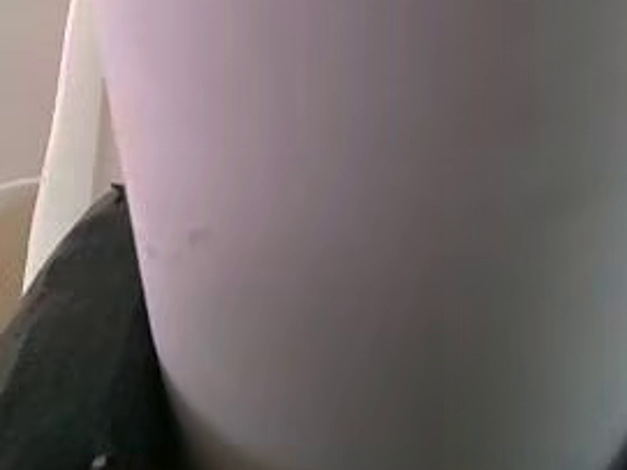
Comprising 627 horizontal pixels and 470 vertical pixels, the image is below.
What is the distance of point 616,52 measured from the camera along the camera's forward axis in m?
0.050

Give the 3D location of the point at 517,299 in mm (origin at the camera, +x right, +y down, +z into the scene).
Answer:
(11, 3, 53)

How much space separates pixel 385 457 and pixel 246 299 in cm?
1.3

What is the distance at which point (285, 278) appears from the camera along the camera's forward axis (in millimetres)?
54

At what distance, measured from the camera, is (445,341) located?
54mm

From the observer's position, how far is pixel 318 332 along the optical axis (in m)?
0.055

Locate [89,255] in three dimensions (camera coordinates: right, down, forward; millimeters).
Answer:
(-17, 1, 71)

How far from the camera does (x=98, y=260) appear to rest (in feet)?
0.230

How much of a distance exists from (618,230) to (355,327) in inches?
0.63

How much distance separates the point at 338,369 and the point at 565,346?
1.3 centimetres

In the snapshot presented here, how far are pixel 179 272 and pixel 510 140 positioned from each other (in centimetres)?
2.2

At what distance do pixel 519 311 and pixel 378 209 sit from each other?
0.034ft

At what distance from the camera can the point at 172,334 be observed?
62 millimetres

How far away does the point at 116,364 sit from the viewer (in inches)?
2.44

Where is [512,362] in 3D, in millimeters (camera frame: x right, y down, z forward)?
(11, 7, 55)

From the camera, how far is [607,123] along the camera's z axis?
0.051 m

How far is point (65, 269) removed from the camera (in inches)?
2.81

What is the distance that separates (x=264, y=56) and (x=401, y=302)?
0.052ft
